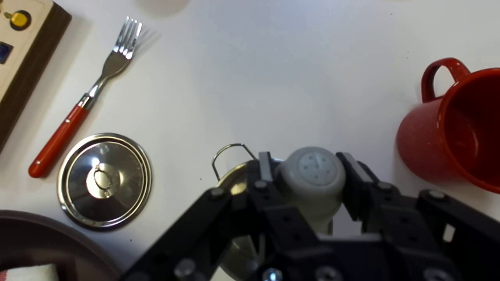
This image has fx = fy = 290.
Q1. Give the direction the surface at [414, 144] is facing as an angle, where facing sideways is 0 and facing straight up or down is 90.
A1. 6°

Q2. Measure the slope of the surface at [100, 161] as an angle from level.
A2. 1°

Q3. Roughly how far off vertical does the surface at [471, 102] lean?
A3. 2°

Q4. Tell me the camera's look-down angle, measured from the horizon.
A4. 82°

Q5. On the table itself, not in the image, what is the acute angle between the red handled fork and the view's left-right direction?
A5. 63°

